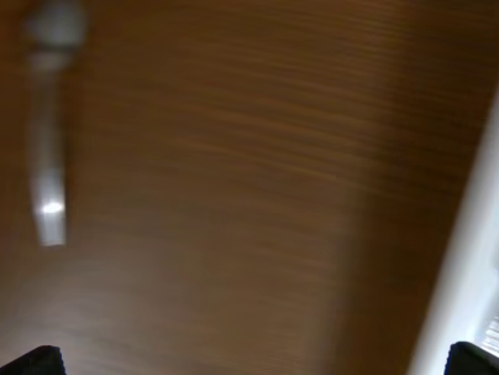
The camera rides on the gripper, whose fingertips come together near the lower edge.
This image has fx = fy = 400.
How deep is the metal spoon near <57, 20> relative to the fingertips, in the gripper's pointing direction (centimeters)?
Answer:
15.7 centimeters
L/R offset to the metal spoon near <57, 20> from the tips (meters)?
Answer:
0.102 meters left
